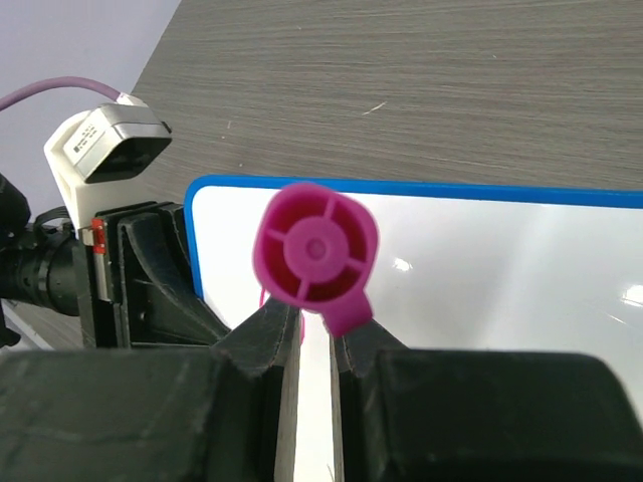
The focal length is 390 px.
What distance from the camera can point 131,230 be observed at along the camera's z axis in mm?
214

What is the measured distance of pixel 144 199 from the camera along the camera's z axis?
0.845 ft

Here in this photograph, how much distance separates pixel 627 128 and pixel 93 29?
2.202 feet

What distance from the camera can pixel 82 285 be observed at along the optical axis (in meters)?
0.219

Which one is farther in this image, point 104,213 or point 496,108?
point 496,108

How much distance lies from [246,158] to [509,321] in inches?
13.36

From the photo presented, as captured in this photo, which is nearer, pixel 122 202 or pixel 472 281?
pixel 472 281

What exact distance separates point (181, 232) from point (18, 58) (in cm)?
48.0

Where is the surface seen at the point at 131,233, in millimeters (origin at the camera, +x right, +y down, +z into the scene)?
(-105, -4, 214)

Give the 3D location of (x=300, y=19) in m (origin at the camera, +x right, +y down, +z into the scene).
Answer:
(-0.026, -0.262, 0.463)

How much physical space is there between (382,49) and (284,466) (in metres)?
0.397

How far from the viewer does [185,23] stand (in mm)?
583

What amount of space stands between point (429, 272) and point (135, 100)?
204 mm

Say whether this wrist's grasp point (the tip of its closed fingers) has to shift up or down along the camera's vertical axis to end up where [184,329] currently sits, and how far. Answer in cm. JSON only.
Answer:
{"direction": "down", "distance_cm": 3.5}

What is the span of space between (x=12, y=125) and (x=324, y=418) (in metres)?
0.584

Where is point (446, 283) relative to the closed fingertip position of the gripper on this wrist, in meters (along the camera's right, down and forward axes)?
(0.055, 0.000, 0.018)

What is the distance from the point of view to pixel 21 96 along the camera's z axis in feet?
0.987

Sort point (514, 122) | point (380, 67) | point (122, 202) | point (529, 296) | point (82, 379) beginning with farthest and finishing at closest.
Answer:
point (380, 67) → point (514, 122) → point (122, 202) → point (529, 296) → point (82, 379)

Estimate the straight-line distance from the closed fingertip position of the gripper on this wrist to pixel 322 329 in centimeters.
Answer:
6.3

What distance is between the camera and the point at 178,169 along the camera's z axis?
1.581ft

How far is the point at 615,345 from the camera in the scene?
14.6 centimetres

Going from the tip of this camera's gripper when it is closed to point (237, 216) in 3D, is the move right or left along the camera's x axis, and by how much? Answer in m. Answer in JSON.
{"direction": "left", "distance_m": 0.043}

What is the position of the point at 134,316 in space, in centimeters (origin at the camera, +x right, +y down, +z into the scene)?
(-10.9, 4.4, 22.6)

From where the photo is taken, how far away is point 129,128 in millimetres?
204

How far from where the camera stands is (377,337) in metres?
0.089

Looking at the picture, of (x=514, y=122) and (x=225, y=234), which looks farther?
(x=514, y=122)

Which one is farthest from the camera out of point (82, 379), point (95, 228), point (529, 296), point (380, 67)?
point (380, 67)
